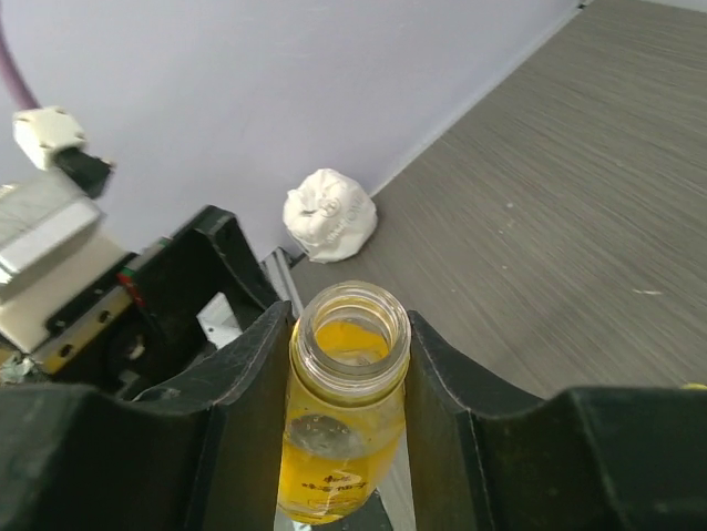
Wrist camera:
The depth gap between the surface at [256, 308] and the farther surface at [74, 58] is 32.8 cm.
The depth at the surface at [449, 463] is 6.8 cm.
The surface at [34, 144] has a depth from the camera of 16.6 cm.
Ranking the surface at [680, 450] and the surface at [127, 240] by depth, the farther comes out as the surface at [127, 240].
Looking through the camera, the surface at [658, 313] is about 43.0 cm away.
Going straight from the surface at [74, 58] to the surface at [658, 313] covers 75.8 cm.
